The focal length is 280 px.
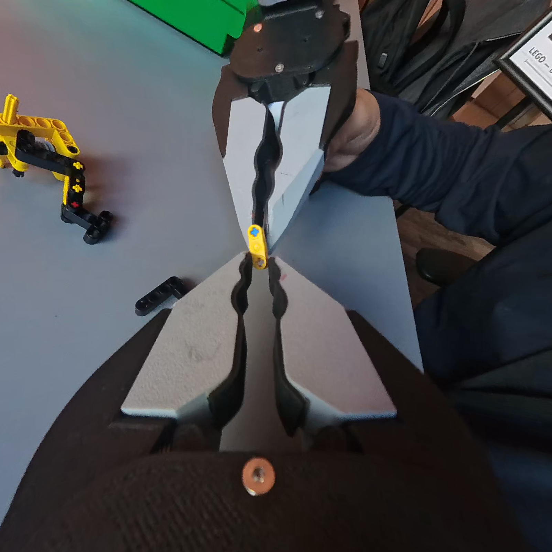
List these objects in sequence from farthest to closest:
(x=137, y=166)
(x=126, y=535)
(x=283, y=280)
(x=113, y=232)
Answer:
(x=137, y=166) > (x=113, y=232) > (x=283, y=280) > (x=126, y=535)

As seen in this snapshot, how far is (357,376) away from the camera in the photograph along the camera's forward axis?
7.3 cm

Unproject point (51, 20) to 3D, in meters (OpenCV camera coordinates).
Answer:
(-0.212, -0.241, 0.254)

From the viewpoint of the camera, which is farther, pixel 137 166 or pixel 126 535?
pixel 137 166

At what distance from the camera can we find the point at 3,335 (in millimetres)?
123

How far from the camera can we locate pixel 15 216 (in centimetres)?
15.2

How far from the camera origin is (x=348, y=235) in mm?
284

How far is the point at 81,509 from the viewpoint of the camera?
0.043m

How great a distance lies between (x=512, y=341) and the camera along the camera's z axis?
252 millimetres

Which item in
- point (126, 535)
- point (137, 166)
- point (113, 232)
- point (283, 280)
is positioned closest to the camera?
point (126, 535)

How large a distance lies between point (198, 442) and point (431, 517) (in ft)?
0.141

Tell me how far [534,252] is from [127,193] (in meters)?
0.361

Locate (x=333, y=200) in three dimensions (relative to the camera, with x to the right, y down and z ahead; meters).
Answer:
(0.060, -0.082, 0.306)

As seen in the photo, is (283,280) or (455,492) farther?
(283,280)

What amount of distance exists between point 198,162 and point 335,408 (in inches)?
9.32

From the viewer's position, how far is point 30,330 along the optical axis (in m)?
0.129

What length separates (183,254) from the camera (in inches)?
7.44

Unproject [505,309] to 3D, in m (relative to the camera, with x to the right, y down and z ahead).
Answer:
(0.209, 0.031, 0.267)

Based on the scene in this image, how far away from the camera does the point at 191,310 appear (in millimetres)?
93

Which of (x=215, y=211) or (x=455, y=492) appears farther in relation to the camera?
(x=215, y=211)

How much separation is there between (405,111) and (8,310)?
35.9 cm

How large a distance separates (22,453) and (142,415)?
0.315ft

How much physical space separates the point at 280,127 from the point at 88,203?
13.3 centimetres
